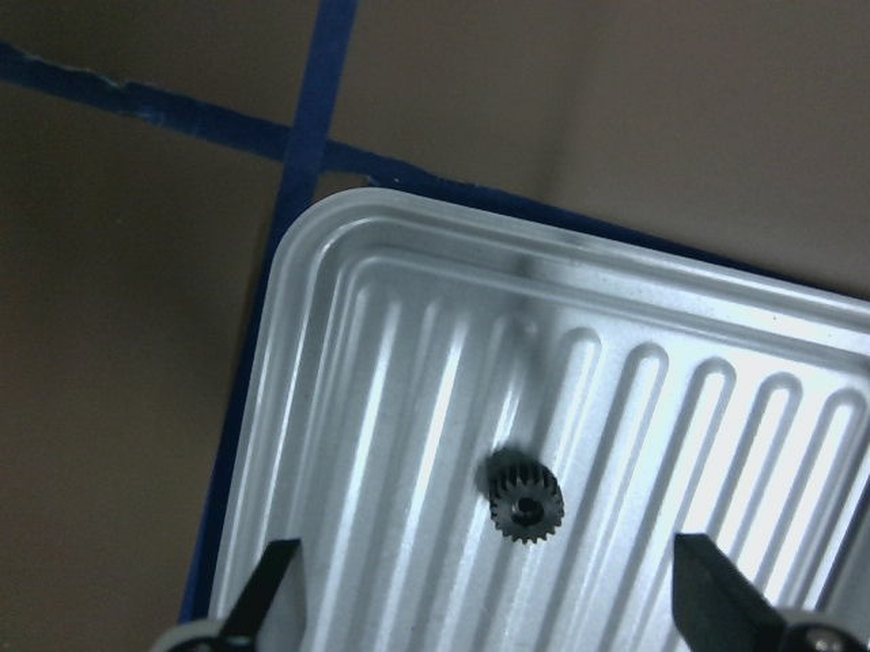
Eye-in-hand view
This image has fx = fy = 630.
the small black toothed bearing gear real width (inches)	0.8
